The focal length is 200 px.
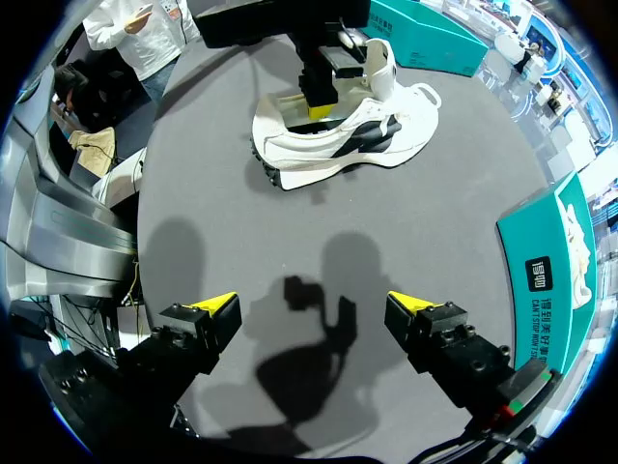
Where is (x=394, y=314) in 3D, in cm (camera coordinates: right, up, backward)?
(4.3, -4.9, -9.5)

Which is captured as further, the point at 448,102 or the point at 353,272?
the point at 448,102

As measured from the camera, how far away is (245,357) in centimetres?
21.4

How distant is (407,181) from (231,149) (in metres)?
0.279

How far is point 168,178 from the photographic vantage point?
11.39 inches

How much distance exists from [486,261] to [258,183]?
14.74 inches

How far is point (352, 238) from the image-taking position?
254mm

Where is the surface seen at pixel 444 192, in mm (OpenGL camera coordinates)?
(203, 47, -267)

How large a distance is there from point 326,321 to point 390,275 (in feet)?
0.319

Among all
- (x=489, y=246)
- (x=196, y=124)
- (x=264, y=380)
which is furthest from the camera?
(x=196, y=124)

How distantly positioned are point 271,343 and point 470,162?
433mm

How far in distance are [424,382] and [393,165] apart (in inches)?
12.78

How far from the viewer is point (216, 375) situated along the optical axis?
0.204m

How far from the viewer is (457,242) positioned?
24.6cm

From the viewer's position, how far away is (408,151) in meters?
0.269

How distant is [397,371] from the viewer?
0.202 meters

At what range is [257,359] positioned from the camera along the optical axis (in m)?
0.214

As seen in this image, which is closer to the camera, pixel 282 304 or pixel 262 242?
pixel 282 304

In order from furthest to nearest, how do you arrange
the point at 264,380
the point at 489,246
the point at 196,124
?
the point at 196,124
the point at 489,246
the point at 264,380

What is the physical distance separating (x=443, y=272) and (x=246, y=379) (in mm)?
307

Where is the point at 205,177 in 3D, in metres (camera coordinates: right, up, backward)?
(-0.171, 0.072, -0.285)

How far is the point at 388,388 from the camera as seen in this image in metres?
0.195
